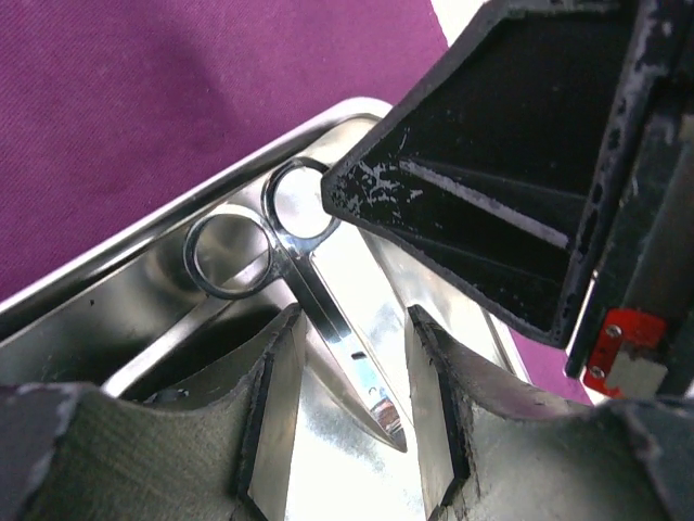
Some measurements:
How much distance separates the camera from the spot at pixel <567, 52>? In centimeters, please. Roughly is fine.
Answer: 7 cm from the camera.
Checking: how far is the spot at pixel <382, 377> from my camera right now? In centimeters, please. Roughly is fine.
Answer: Roughly 18 cm from the viewpoint.
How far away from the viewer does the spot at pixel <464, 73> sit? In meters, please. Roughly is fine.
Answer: Estimated at 0.08 m.
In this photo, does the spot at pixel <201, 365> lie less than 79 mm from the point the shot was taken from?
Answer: No.
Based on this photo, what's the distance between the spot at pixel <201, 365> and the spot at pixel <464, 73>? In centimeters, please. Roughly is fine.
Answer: Somewhere around 11 cm.
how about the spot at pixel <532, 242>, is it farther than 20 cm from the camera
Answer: No.
